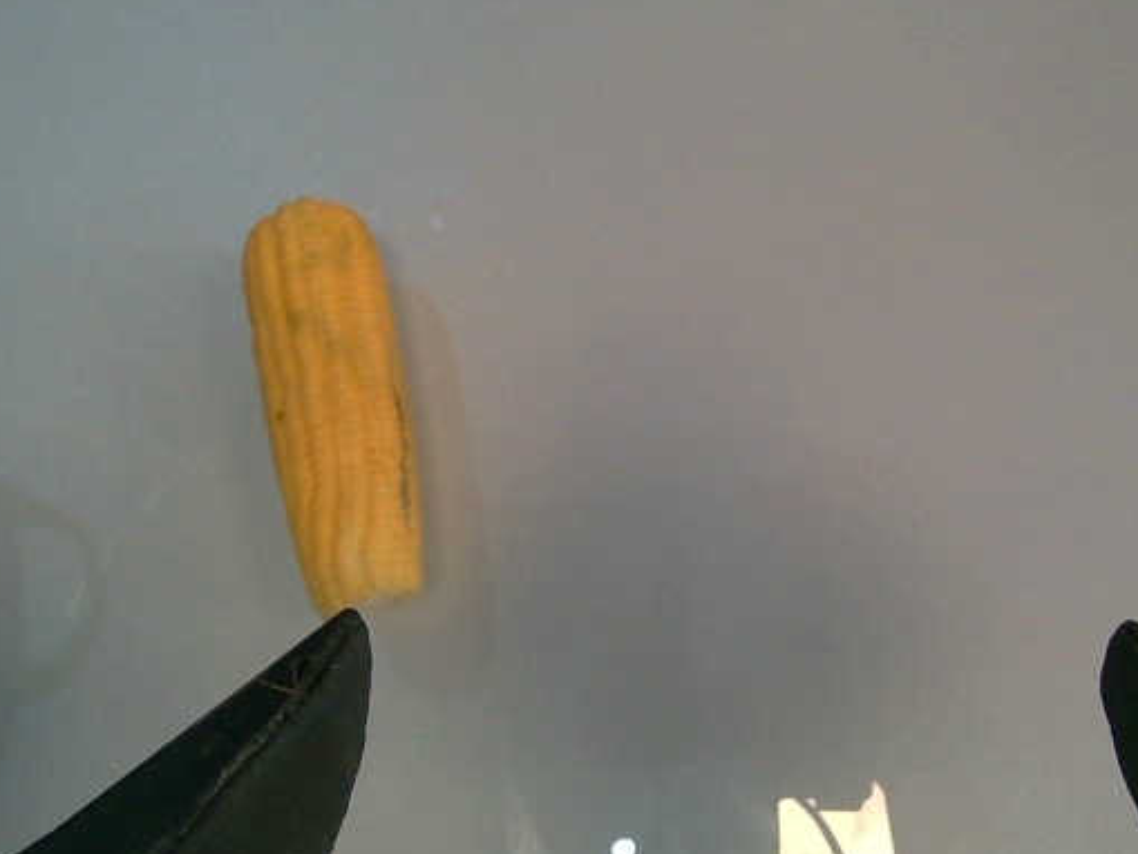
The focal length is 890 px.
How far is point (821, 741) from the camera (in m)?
0.323
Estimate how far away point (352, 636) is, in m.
0.094
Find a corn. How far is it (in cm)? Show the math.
Position in the image: (316, 287)
Endpoints: (298, 200), (374, 599)
Size in pixels = √((374 − 298)² + (599 − 200)²) = 406 px
Real size ≈ 13.8 cm
Depth = focal length × real size / size in pixels = 890 × 13.8 / 406 = 30.3 cm
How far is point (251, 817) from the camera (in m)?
0.075
